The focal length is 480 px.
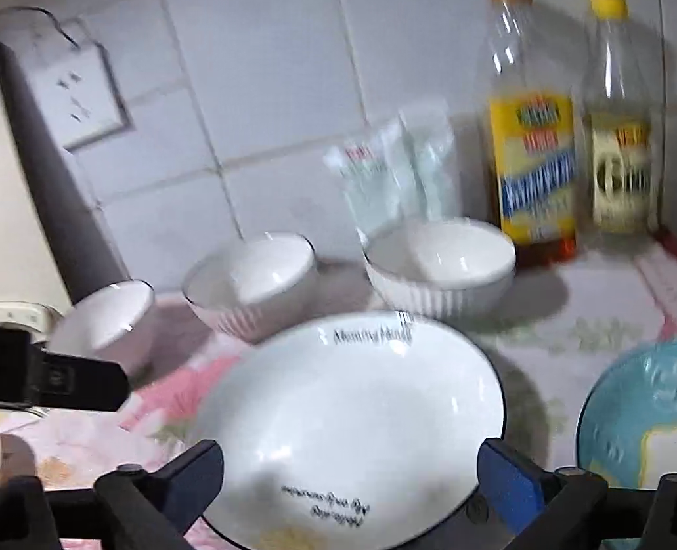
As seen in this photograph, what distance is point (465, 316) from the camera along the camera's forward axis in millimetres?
342

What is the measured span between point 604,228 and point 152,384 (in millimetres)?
438

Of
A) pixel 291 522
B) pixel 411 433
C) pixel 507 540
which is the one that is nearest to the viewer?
pixel 507 540

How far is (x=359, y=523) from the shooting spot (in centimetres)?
24.6

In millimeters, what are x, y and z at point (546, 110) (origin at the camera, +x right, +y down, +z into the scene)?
(166, -138, 357)

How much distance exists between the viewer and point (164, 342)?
45.7 cm

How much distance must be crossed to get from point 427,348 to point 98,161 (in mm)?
385

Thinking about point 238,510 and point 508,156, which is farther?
point 508,156

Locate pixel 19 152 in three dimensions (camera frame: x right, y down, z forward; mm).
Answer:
(-338, -142, 432)

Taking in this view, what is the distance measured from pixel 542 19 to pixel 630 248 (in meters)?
0.23

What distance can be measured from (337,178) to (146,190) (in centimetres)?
20.7

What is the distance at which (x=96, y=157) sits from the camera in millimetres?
466

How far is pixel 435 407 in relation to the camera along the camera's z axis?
0.32 m

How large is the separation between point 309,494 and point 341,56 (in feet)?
1.17

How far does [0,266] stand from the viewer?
47.9cm

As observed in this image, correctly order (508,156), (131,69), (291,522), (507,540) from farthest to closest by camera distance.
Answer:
1. (131,69)
2. (508,156)
3. (291,522)
4. (507,540)

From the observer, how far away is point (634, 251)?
411mm

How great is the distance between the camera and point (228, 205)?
490 millimetres

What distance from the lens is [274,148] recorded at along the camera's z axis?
0.46 metres

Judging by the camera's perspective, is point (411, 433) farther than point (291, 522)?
Yes

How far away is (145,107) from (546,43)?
1.234ft

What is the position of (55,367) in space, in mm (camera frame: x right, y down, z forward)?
(-88, 26, 132)

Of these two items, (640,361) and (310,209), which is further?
(310,209)
